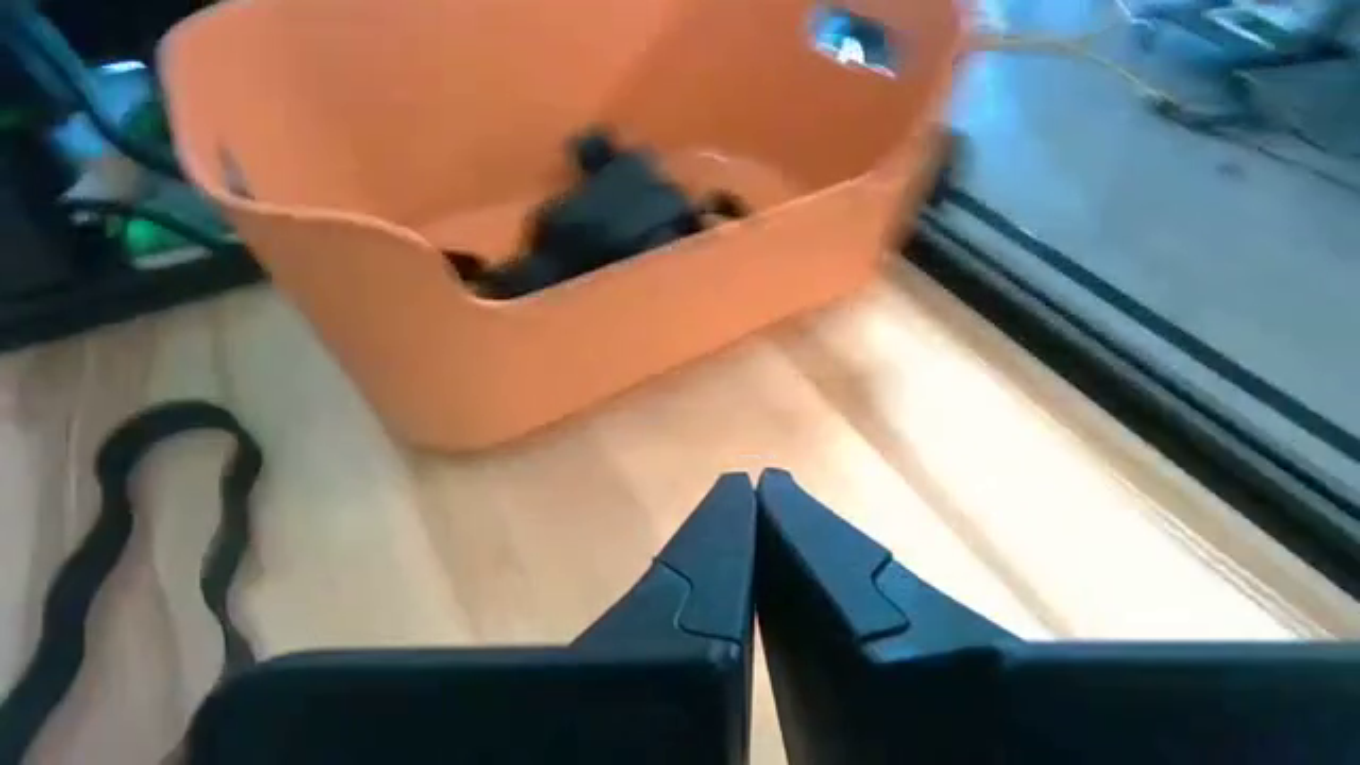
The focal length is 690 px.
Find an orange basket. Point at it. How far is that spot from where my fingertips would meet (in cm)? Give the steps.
Where the fingertips would meet: pixel (759, 500), depth: about 10.9 cm
Orange basket: pixel (375, 117), depth: about 30.7 cm
Forward = object depth - fingertip depth = 30.7 - 10.9 = 19.8 cm
Right of the fingertips: about -15.3 cm
Down from the fingertips: about -13.7 cm
Straight-line distance = sqrt(forward^2 + right^2 + down^2) = sqrt(19.8^2 + (-15.3)^2 + (-13.7)^2) = 28.5 cm
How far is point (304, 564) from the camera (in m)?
0.230
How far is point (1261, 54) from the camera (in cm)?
246.8
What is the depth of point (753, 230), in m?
0.235
